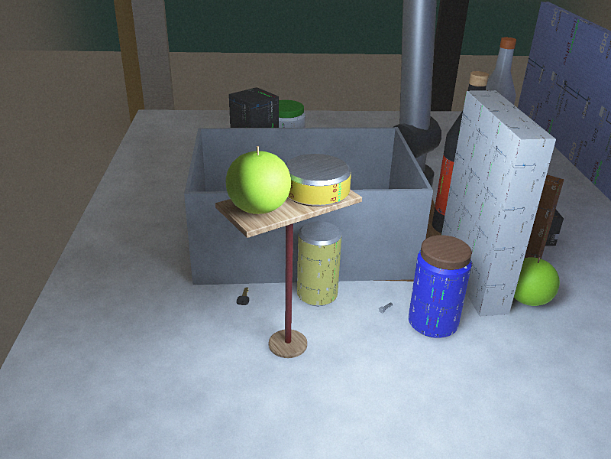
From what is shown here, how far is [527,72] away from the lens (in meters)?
1.648

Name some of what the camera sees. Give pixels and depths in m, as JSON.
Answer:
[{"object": "key", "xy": [244, 297], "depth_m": 0.930}, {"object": "box", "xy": [496, 194], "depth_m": 0.833}, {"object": "can", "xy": [318, 262], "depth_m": 0.874}, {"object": "jar", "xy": [440, 285], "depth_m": 0.810}]

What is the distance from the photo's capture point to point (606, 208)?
122.0cm

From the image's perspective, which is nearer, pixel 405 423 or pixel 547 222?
pixel 405 423

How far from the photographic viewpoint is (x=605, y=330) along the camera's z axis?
0.891 meters

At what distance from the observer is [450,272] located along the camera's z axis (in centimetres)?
80.0

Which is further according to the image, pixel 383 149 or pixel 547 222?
pixel 383 149

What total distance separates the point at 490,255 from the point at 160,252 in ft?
1.844

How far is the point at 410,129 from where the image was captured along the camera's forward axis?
1.180 meters

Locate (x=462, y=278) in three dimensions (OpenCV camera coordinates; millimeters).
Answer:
(218, 68, 809)

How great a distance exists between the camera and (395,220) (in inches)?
36.38

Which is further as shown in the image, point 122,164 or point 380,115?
point 380,115

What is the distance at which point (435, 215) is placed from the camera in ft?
3.671

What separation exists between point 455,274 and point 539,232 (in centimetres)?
25.8

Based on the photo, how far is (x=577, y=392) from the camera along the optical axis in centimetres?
78.1

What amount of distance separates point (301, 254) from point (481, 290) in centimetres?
28.3

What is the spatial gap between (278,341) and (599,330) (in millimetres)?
491

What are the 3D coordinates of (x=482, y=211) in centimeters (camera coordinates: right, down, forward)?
(26.8, -2.7, 88.2)
